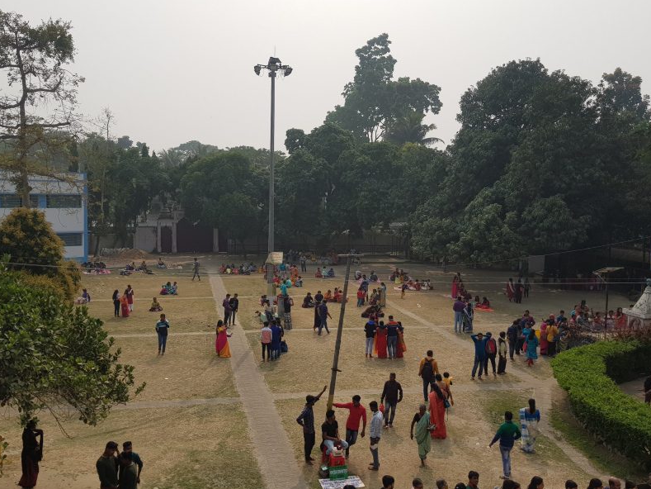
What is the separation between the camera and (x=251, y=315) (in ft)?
83.9

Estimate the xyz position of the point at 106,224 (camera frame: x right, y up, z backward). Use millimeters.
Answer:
(-19213, 1776, -51337)

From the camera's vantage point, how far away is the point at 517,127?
37.1 m

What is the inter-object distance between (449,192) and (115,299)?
22.1m

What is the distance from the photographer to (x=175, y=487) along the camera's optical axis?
9.99 meters

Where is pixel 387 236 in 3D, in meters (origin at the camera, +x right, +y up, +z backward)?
(5.82, 0.74, -54.98)

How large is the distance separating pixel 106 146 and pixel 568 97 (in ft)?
133

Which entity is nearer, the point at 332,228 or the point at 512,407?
the point at 512,407

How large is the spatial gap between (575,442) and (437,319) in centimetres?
1316

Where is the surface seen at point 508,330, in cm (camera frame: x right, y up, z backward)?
(597, -281, -1907)

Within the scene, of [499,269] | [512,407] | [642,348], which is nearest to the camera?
[512,407]

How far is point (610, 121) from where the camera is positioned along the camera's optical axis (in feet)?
110

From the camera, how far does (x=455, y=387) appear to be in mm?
15815

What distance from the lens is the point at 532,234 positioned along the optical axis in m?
31.8

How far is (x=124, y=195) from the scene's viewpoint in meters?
51.8

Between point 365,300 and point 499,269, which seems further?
point 499,269

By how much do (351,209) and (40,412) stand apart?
35484mm

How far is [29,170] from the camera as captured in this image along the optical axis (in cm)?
2424

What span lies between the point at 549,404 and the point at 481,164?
23899 millimetres

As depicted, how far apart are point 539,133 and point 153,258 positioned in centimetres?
3199

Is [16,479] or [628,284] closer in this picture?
[16,479]

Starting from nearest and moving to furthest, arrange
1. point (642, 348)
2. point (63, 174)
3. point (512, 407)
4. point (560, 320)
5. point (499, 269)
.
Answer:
point (512, 407) < point (642, 348) < point (560, 320) < point (63, 174) < point (499, 269)

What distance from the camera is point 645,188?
102 ft
